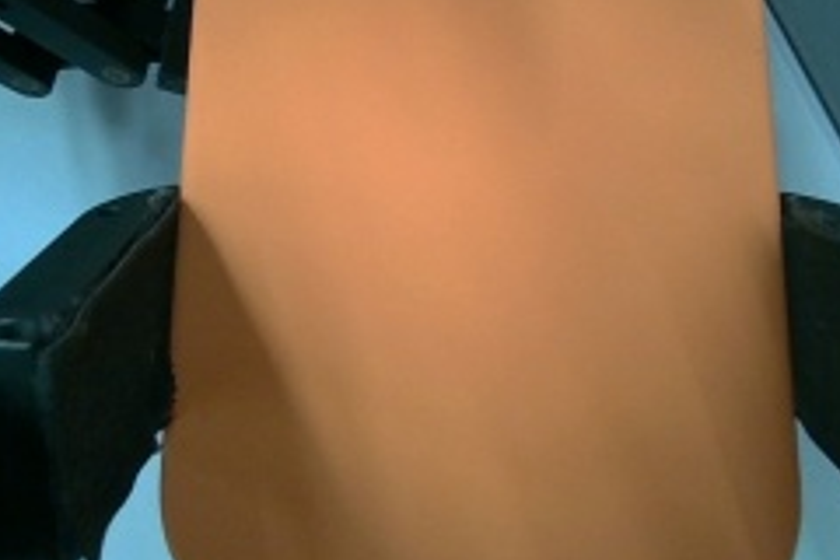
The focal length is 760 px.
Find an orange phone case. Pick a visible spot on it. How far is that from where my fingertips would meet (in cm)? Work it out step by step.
Where the fingertips would meet: pixel (458, 219), depth ≈ 11.2 cm
Orange phone case: pixel (484, 358), depth ≈ 7.9 cm
Ahead = object depth - fingertip depth = 7.9 - 11.2 = -3.3 cm
Right of the fingertips ≈ 0.0 cm
Down from the fingertips ≈ 1.2 cm
Straight-line distance = sqrt(ahead^2 + right^2 + down^2) = sqrt((-3.3)^2 + 0.0^2 + 1.2^2) = 3.5 cm
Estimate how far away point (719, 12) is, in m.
0.09
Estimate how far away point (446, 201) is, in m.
0.08
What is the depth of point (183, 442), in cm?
7.8
